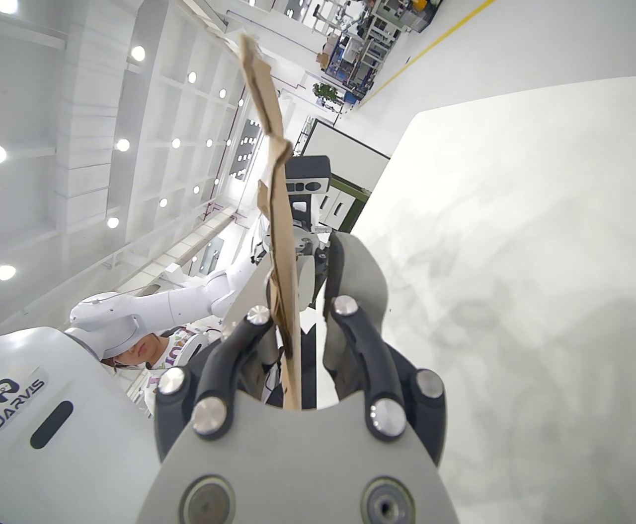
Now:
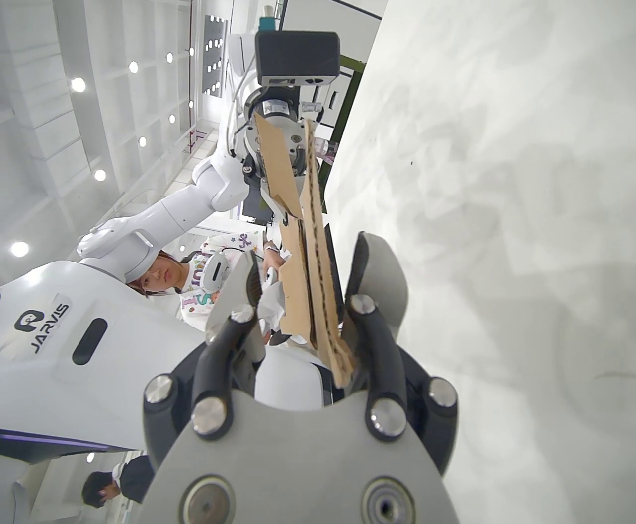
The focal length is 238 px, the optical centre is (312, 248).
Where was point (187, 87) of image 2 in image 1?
[217, 168]
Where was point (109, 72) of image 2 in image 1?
[153, 141]
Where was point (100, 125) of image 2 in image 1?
[130, 181]
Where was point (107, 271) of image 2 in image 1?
[89, 347]
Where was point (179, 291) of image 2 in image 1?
[149, 367]
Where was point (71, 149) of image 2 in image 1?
[95, 194]
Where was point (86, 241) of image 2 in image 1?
[83, 310]
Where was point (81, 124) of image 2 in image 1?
[112, 176]
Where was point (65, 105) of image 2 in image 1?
[104, 158]
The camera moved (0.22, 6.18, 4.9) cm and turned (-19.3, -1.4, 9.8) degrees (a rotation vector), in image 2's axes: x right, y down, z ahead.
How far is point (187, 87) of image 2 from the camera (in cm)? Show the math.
Same point in image 1: (217, 168)
Lens distortion: small
Corrected for the turn = (217, 168) rotated by (19.3, 1.4, -9.8) degrees = (185, 87)
Disparity in x = 185 − 187 = -2 px, too small to triangulate
Depth by eye ≈ 558.4 cm
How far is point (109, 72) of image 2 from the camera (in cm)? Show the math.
Same point in image 1: (153, 141)
Lens distortion: too large to triangulate
Depth by eye ≈ 367.6 cm
